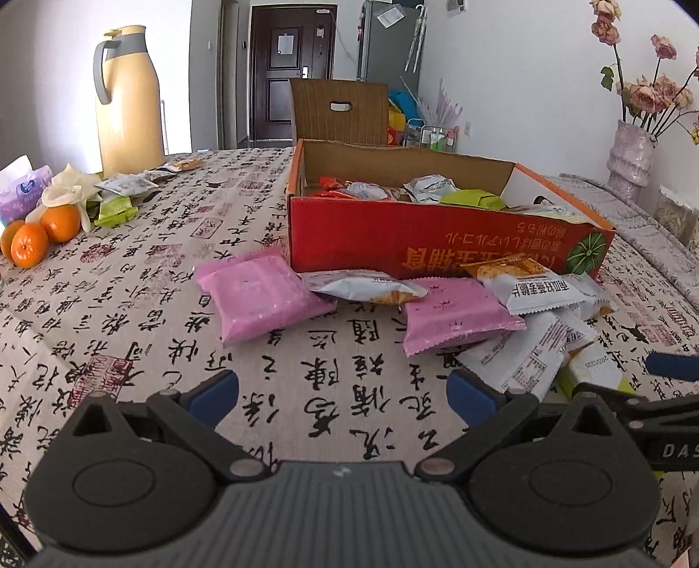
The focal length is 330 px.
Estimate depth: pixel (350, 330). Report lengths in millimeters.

Its depth is about 216mm.

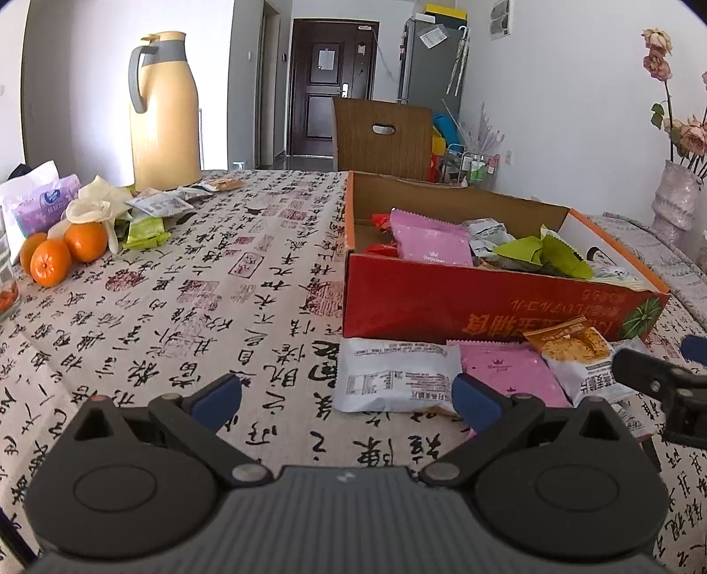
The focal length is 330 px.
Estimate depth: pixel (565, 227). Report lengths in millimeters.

Its depth is about 400mm.

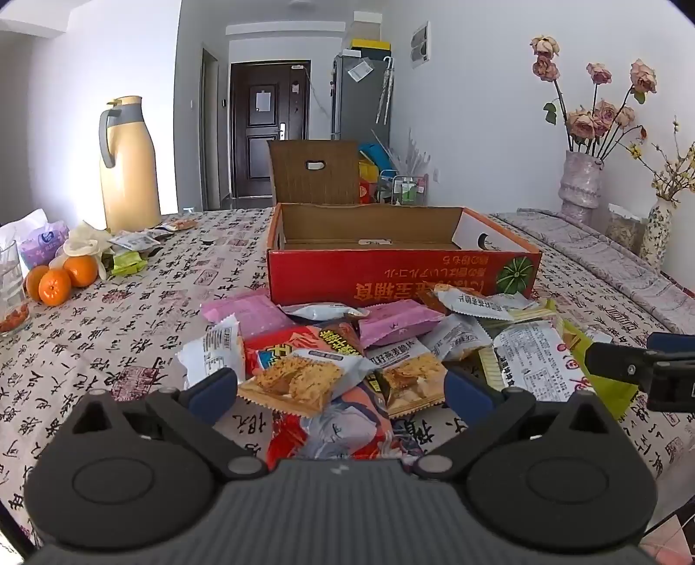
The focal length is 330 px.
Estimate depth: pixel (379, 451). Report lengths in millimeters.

Its depth is about 171mm.

